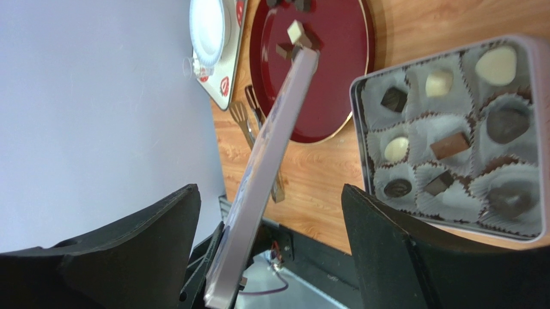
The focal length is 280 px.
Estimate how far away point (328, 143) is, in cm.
49.4
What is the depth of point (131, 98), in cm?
80.1
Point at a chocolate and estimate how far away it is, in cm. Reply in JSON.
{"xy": [507, 119], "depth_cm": 26.0}
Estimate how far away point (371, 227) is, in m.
0.101
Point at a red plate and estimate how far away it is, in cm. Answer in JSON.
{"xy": [338, 20], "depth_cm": 41.7}
